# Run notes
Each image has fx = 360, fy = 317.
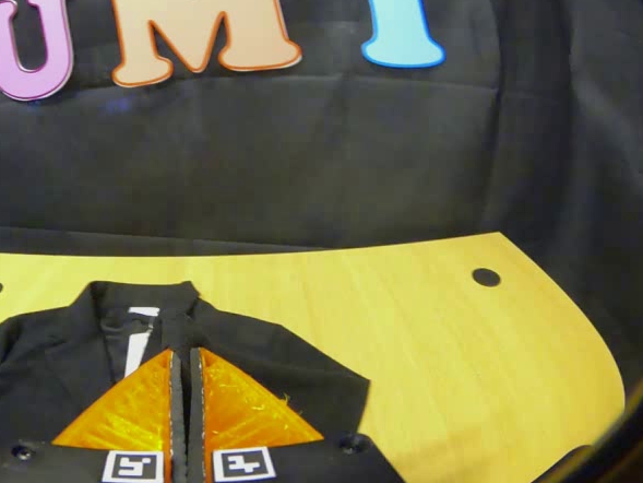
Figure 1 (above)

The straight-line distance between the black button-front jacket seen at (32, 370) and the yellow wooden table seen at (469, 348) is 0.55 m.
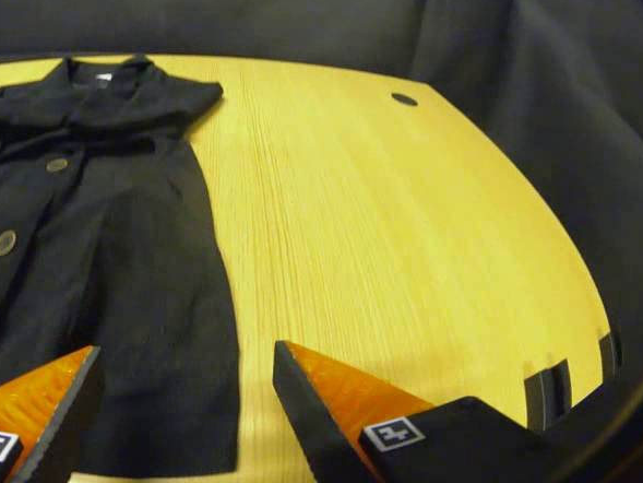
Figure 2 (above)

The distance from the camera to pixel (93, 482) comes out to 0.12 m.
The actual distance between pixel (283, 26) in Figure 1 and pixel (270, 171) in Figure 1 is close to 0.32 m.
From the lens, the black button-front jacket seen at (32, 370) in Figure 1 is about 0.30 m away.
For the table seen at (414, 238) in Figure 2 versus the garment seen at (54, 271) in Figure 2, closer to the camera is the garment.
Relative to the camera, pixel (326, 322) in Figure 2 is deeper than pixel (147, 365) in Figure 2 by 0.06 m.
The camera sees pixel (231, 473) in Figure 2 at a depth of 0.15 m.
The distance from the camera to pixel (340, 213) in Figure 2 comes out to 0.33 m.
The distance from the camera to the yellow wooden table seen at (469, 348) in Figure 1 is 0.44 m.
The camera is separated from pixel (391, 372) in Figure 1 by 0.40 m.
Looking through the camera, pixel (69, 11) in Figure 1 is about 0.45 m away.
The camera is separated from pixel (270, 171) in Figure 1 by 0.69 m.
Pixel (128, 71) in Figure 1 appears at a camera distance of 0.55 m.
